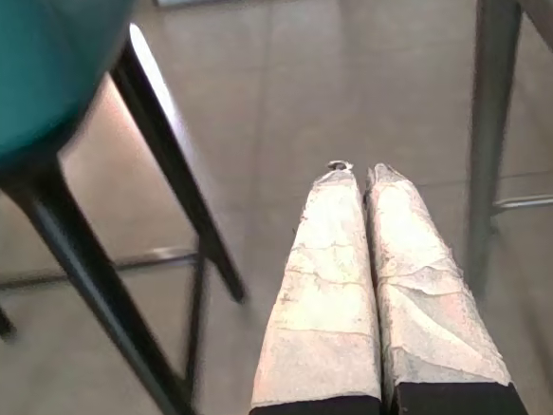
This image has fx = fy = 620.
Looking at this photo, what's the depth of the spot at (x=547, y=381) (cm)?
83.1 cm
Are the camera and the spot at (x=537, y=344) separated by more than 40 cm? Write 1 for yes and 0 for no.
1
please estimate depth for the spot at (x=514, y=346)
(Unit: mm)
885 mm
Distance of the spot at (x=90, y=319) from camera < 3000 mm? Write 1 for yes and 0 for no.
1
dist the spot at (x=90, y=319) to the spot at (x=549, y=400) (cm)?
74.2 cm
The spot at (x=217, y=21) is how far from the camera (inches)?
80.5 in
